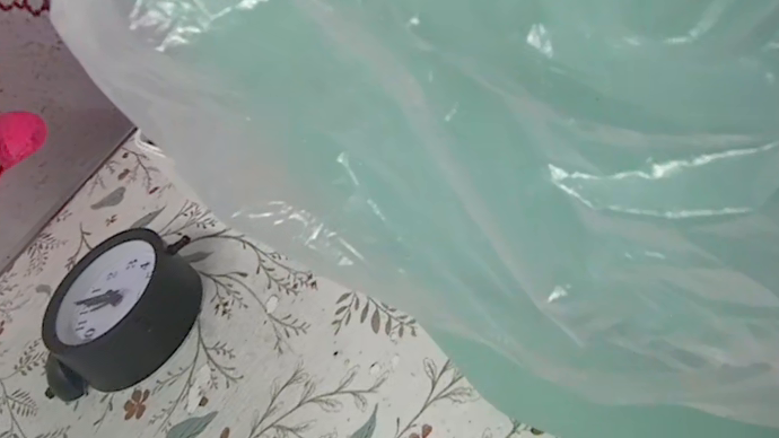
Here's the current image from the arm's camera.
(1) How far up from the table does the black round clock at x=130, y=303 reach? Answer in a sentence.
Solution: I'd say 4 cm.
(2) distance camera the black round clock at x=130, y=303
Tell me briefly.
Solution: Roughly 46 cm from the viewpoint.
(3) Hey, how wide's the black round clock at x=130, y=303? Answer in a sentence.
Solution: That'd be about 10 cm.
